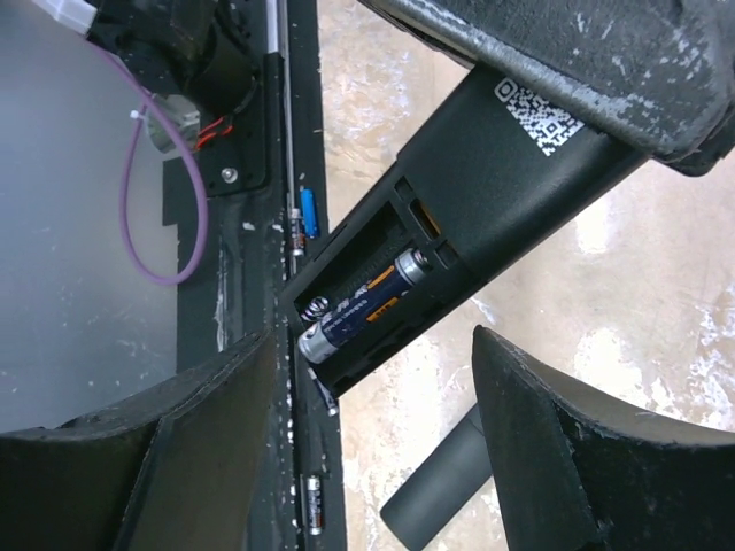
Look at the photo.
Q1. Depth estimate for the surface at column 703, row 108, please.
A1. 6.5 centimeters.

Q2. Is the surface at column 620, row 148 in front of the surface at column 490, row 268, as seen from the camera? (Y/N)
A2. Y.

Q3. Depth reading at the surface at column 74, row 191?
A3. 47.2 centimeters.

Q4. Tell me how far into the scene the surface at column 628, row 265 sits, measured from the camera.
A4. 29.6 centimeters.

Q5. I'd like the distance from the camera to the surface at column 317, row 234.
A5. 38.6 centimeters.

